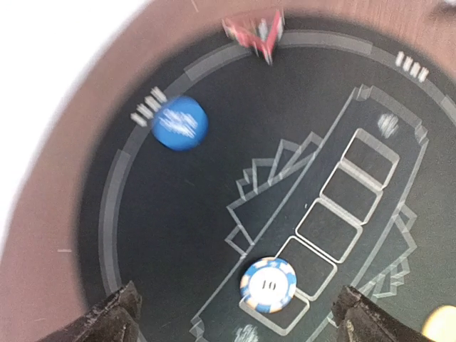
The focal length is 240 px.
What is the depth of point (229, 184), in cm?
20.0
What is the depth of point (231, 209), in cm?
19.4
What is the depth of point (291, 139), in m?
0.20
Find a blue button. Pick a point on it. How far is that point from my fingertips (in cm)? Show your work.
Where the fingertips would meet: pixel (236, 302), depth ≈ 9.3 cm
Blue button: pixel (179, 124), depth ≈ 21.7 cm
Ahead = object depth - fingertip depth = 21.7 - 9.3 = 12.4 cm
Right of the fingertips ≈ -5.2 cm
Down from the fingertips ≈ -10.3 cm
Total distance = √(ahead² + right² + down²) = √(12.4² + (-5.2)² + (-10.3)²) = 16.9 cm
